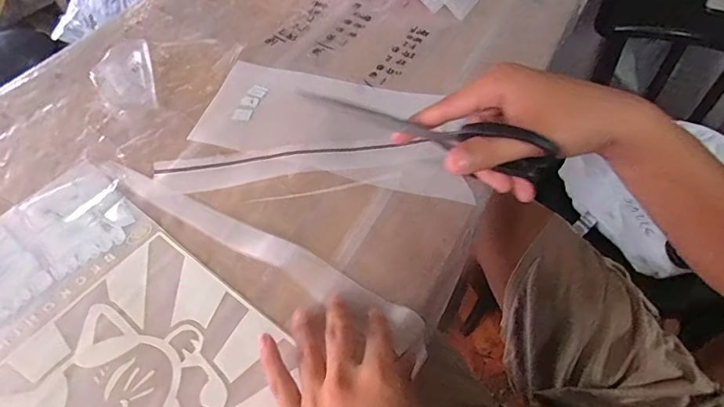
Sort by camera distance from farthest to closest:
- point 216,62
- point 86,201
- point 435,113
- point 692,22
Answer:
point 692,22, point 216,62, point 86,201, point 435,113

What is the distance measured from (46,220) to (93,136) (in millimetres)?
110

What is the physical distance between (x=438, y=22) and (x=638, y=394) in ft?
1.571

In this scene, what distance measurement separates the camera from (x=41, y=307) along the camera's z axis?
0.352 metres

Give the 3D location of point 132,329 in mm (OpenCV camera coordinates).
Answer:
(-179, 99, 343)

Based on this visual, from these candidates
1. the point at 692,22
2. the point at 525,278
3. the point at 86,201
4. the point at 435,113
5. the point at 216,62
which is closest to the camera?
the point at 435,113

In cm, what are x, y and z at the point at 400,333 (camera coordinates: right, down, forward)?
(2.9, 9.7, 32.9)

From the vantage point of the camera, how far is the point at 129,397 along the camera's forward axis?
31.5 cm

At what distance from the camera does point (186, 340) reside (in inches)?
13.31

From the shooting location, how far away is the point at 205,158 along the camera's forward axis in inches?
17.59

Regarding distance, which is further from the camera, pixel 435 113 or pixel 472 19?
pixel 472 19

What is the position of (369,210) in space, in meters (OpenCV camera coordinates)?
(0.007, 0.007, 0.408)

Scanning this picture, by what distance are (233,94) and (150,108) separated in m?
0.092

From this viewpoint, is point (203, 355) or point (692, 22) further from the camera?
point (692, 22)

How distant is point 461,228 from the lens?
1.274 feet

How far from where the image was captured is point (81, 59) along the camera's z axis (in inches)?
21.64

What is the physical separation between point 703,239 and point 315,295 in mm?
298

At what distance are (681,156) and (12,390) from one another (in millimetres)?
497

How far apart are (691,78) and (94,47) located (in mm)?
989

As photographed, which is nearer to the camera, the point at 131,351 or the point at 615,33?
the point at 131,351

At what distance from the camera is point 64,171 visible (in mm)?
443

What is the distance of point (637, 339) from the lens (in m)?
0.445

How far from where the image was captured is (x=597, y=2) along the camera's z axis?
76.0 cm
